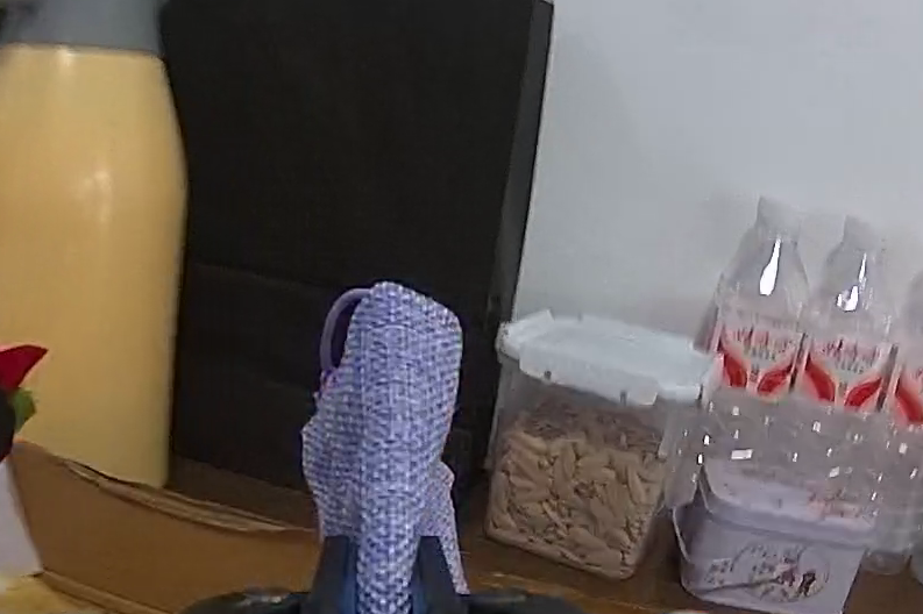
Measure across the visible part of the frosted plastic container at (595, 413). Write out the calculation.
Real span ≈ 11.0 cm
Edge pixels: (495, 430), (683, 460)
Apparent span = sqrt((683 - 495)^2 + (460 - 430)^2) = 190 px
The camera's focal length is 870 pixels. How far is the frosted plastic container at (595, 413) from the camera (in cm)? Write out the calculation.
Depth = focal length * real span / apparent span = 870 * 11.0 / 190 = 50.4 cm
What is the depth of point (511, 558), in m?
0.499
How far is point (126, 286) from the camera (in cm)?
44.0
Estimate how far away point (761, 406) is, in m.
0.517
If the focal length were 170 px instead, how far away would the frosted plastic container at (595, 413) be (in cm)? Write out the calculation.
Depth = focal length * real span / apparent span = 170 * 11.0 / 190 = 9.8 cm
